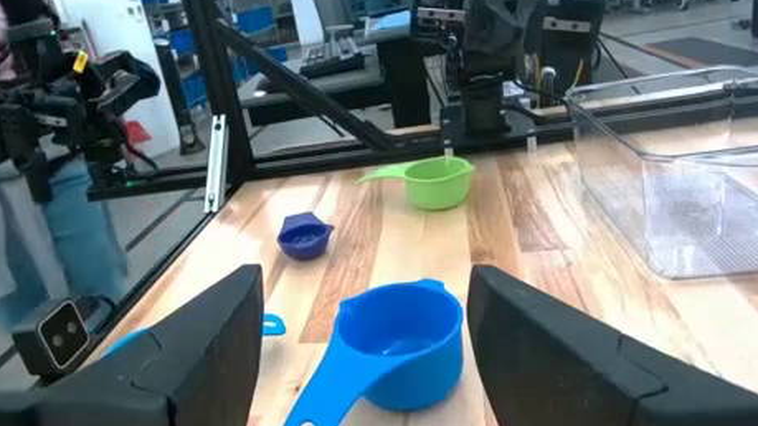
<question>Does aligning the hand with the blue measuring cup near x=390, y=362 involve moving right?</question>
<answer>yes</answer>
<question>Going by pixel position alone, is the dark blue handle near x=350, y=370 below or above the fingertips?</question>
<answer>below</answer>
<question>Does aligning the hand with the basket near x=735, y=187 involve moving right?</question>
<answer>yes</answer>
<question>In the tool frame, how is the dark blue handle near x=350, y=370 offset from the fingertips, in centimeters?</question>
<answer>right by 0.4 cm, then down by 13.1 cm, then forward by 14.0 cm</answer>
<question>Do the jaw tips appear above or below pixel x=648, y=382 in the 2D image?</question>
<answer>above</answer>
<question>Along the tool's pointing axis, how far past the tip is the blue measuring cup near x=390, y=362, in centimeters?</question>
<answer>roughly 14.0 cm</answer>
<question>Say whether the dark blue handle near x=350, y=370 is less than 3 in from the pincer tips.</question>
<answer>no</answer>
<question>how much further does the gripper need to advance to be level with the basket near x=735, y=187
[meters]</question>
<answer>roughly 0.251 m</answer>
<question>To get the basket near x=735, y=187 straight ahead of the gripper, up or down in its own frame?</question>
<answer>down</answer>
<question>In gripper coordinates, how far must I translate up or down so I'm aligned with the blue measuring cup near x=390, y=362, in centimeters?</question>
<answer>down by 12.6 cm</answer>
